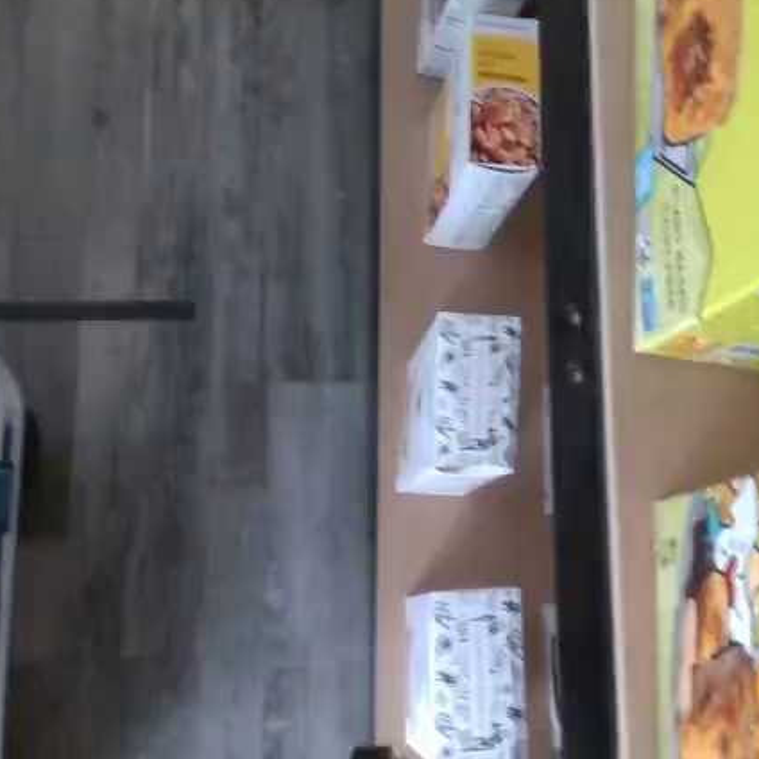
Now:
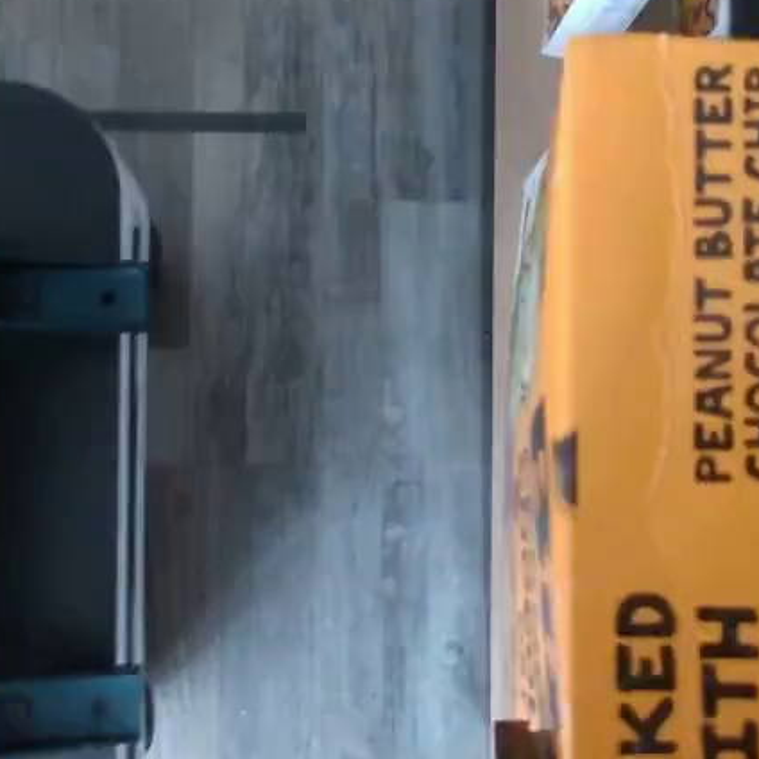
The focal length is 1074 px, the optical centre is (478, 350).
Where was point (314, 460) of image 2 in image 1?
[194, 651]
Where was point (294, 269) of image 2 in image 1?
[179, 453]
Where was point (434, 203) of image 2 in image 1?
[321, 383]
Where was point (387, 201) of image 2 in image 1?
[275, 383]
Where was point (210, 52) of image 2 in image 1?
[101, 244]
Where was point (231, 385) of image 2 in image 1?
[110, 574]
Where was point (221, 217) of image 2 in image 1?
[106, 403]
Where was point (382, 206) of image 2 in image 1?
[269, 389]
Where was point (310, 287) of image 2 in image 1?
[195, 471]
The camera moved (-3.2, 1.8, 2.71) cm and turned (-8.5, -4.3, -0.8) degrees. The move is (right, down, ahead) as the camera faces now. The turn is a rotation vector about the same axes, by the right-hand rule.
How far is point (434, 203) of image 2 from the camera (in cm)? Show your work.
In image 1: (321, 383)
Lens distortion: small
Without the rotation = (321, 383) rotated by (8.5, 4.3, 0.8) degrees = (403, 222)
Parallax in x = 403 - 434 = -31 px
Pixels from centre = 403 - 478 = -75 px
Depth = (focal length * move right - pixels from centre * move ahead) / parallax = (1074 * (-3.2) - (-75) * 2.71) / (-31) = (-3436.8 - (-203.25)) / (-31) = -3233.55 / (-31) = 104.3 cm
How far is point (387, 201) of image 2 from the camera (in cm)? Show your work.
In image 1: (275, 383)
Lens distortion: small
Without the rotation = (275, 383) rotated by (8.5, 4.3, 0.8) degrees = (357, 221)
Parallax in x = 357 - 387 = -30 px
Pixels from centre = 357 - 478 = -121 px
Depth = (focal length * move right - pixels from centre * move ahead) / parallax = (1074 * (-3.2) - (-121) * 2.71) / (-30) = (-3436.8 - (-327.91)) / (-30) = -3108.89 / (-30) = 103.6 cm
